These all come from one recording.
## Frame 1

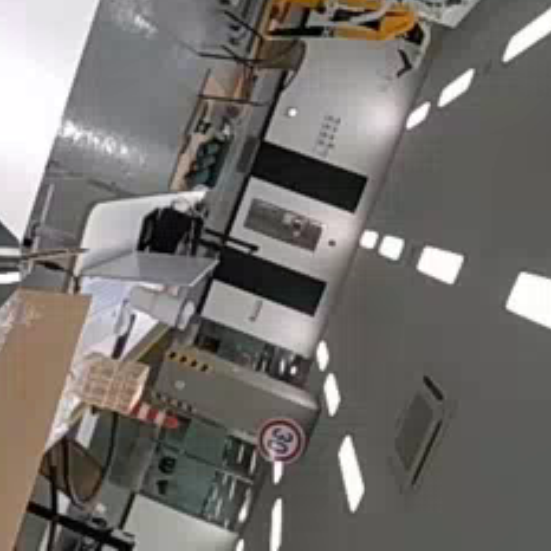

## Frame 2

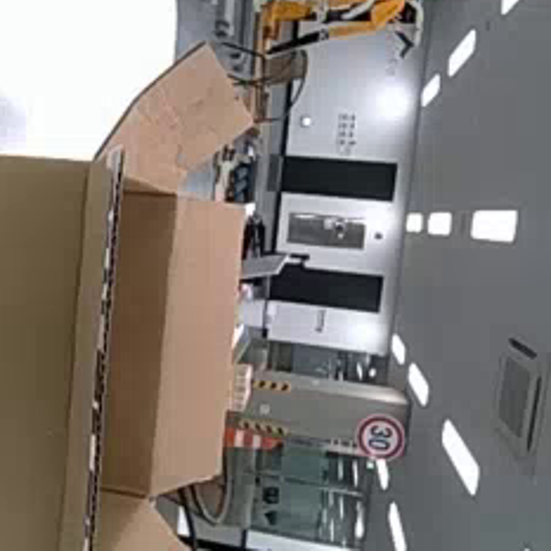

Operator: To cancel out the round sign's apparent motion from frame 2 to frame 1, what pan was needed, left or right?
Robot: Left.
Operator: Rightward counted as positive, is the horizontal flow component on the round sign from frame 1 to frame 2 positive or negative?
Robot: Positive.
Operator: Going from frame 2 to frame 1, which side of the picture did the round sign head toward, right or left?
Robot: Left.
